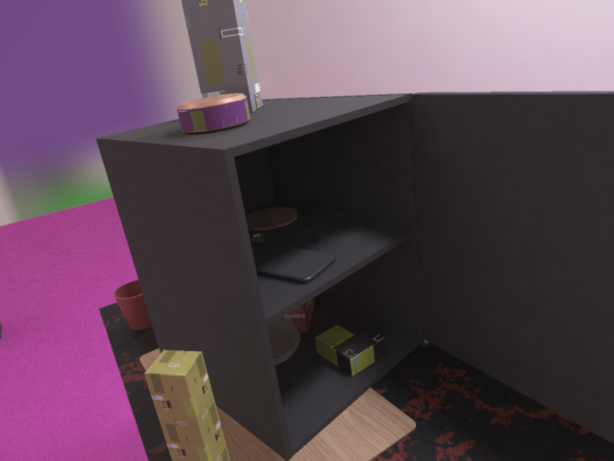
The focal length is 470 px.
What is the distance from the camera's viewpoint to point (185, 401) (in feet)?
1.497

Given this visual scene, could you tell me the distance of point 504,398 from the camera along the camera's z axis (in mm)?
625

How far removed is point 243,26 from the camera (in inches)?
25.94

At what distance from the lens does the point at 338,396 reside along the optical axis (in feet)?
2.141

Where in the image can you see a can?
(214,113)

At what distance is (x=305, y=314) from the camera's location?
2.627 ft

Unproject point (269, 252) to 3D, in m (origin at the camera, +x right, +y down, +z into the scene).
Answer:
(-0.052, 0.031, 0.651)

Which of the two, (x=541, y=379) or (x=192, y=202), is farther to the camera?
(x=541, y=379)

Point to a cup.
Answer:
(132, 305)

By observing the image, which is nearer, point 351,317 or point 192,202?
point 192,202

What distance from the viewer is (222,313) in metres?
0.556

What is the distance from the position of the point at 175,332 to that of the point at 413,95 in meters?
0.475

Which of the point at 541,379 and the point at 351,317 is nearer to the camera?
the point at 541,379

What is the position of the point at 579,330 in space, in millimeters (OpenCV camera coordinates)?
(301, 111, 524)

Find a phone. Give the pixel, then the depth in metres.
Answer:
[290,262], 0.612 metres

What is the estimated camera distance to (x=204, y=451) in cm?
47.9

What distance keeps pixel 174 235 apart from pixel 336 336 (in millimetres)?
308

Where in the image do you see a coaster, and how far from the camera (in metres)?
(270, 218), 0.799 metres

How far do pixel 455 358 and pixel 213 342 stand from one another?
365mm

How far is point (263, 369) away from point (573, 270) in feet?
1.163

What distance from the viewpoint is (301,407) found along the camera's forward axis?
25.29 inches
